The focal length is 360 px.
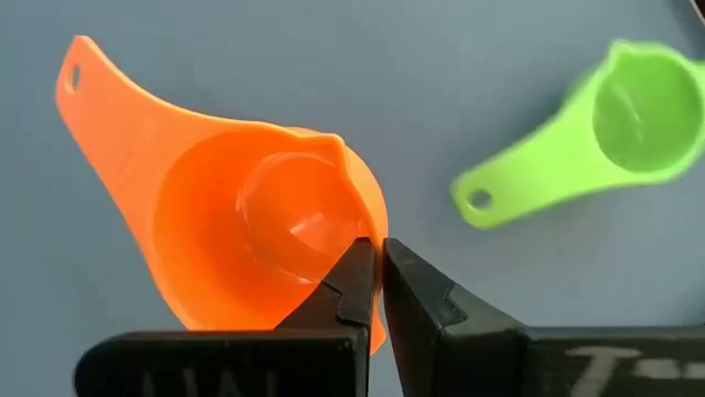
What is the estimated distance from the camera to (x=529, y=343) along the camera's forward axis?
0.122 ft

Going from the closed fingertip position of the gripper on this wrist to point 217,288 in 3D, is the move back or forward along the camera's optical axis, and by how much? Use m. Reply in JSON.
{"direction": "forward", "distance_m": 0.020}

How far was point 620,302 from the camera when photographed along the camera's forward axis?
0.21 metres

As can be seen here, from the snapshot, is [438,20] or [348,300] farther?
[438,20]

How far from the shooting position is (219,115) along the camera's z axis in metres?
0.19

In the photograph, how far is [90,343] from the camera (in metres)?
0.19

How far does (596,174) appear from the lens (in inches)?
6.95

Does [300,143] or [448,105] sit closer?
[300,143]

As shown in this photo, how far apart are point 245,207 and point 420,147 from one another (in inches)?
4.19

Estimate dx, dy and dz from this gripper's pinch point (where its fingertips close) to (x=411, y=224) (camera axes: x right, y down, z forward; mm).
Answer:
(23, -4, 94)

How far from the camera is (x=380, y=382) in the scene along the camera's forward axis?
0.672 ft

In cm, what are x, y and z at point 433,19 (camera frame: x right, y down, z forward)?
(4.6, -10.0, 20.0)

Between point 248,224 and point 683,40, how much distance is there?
268mm

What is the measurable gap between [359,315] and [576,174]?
0.529ft

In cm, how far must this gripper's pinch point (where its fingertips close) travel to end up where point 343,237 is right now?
3.0

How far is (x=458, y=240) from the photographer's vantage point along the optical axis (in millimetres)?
206

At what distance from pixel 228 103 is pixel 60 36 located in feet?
0.30

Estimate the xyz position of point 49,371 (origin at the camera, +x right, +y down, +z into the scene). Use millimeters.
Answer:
(-159, 90, 189)

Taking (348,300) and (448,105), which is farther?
(448,105)

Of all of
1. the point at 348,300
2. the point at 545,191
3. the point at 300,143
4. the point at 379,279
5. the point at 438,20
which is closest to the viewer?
the point at 348,300

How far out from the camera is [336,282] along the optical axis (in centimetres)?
7.6

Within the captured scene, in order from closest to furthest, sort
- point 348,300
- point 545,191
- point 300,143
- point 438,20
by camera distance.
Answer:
point 348,300, point 300,143, point 545,191, point 438,20

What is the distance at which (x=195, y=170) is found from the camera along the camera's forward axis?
0.400 ft

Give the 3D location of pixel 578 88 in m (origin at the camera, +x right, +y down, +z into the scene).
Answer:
(0.120, -0.058, 0.188)

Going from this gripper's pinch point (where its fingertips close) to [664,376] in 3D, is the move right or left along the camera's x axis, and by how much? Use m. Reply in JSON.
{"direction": "right", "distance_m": 0.022}

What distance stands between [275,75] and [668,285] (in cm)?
26.3

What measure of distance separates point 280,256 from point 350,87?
0.10m
